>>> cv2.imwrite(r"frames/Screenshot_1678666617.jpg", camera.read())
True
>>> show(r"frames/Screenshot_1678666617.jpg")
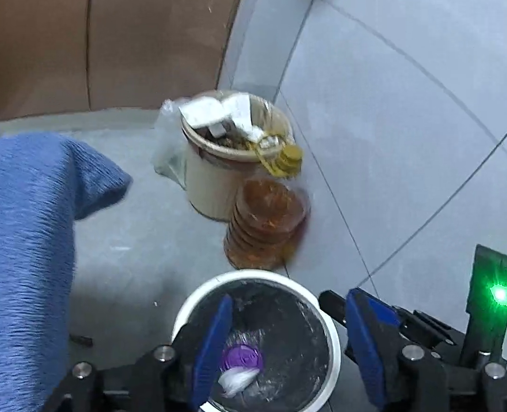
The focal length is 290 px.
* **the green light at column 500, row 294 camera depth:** 10.8cm
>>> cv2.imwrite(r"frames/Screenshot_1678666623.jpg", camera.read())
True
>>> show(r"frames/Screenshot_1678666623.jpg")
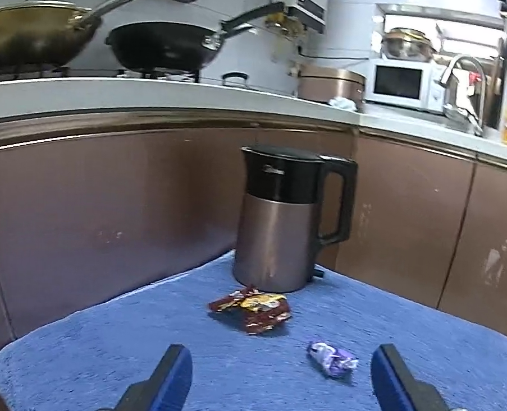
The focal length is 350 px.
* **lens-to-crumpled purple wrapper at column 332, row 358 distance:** 37.5cm
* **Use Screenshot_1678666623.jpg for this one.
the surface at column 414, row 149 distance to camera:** 109.5cm
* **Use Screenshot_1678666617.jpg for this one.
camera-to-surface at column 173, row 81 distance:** 88.2cm
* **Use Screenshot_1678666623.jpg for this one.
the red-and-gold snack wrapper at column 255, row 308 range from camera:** 45.9cm
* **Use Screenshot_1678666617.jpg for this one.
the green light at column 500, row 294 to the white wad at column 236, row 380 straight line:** 48.5cm
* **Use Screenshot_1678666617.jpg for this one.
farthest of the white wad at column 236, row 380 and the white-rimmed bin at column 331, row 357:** the white wad
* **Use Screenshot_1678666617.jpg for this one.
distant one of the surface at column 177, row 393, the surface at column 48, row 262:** the surface at column 48, row 262
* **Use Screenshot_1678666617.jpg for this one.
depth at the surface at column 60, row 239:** 22.3cm
